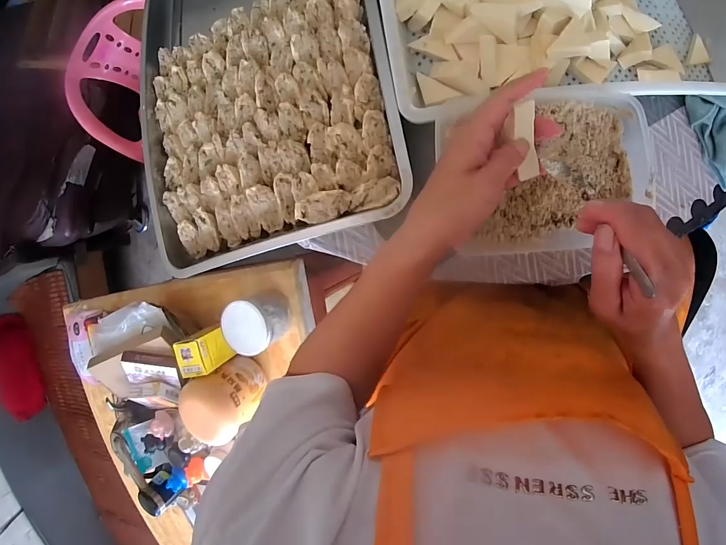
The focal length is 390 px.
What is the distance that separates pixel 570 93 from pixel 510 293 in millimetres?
240

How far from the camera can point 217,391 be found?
54.8 cm

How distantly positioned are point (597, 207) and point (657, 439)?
153 millimetres

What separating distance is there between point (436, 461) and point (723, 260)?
1.24 metres

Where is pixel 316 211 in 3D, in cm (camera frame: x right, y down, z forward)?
(-5.0, -6.2, 40.0)

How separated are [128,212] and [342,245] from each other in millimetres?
1245

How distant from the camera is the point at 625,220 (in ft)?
0.62

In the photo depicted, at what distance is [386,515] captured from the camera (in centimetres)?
16.9

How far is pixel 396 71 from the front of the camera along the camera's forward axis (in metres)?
0.36

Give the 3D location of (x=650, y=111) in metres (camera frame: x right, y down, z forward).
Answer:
(0.315, -0.197, 0.332)

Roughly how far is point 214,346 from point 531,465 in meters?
0.51

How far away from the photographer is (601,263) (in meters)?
0.21

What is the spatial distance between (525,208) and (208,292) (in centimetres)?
54.3

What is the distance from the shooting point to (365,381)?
13.49 inches

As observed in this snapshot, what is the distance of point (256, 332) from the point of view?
0.55m

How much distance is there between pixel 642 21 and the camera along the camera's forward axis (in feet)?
0.94

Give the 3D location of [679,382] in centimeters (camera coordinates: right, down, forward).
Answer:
(27.1, 9.6, 24.8)

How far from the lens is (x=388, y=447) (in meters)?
0.21
